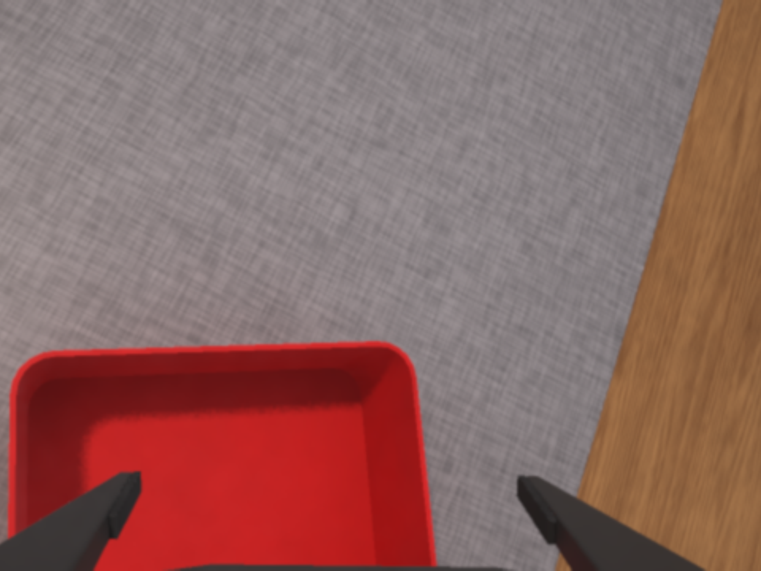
Along the line the hand is pointing, how far ahead of the fingertips does point (316, 555) lie?
(A) 11.5 centimeters (B) 41.3 centimeters (C) 17.7 centimeters (D) 27.0 centimeters
(C) 17.7 centimeters

What's the planar correction from the current tool axis to point (316, 555)?
(A) left 0.0 centimeters and up 11.0 centimeters (B) left 0.0 centimeters and down 11.0 centimeters
(B) left 0.0 centimeters and down 11.0 centimeters

Is the bin at (230, 452) located at the right of the gripper, in this picture?
(A) No (B) Yes
(A) No

By how much should the gripper move forward to bring its tips level with the bin at (230, 452)?
(A) 18.4 centimeters (B) 5.3 centimeters (C) 12.1 centimeters (D) 8.0 centimeters
(A) 18.4 centimeters

